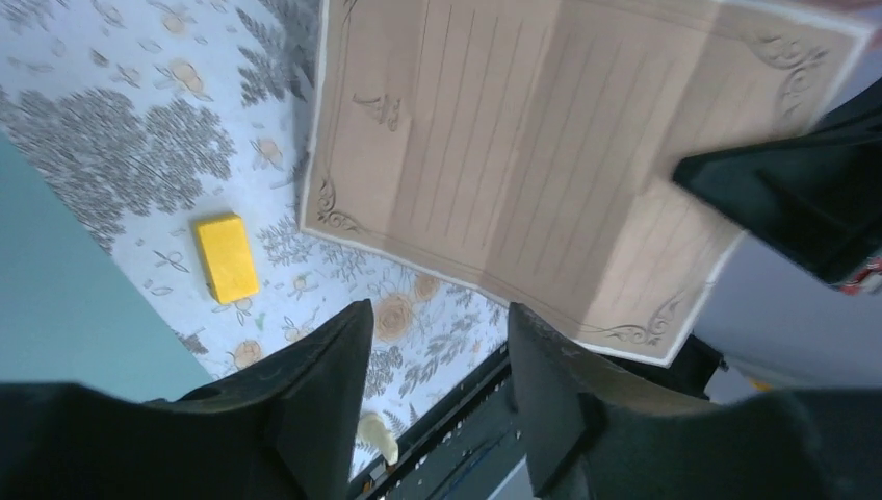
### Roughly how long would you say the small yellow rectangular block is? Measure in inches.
Measured along its longest side, the small yellow rectangular block is about 2.0 inches.

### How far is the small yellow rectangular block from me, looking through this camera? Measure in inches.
The small yellow rectangular block lies at roughly 10.4 inches from the camera.

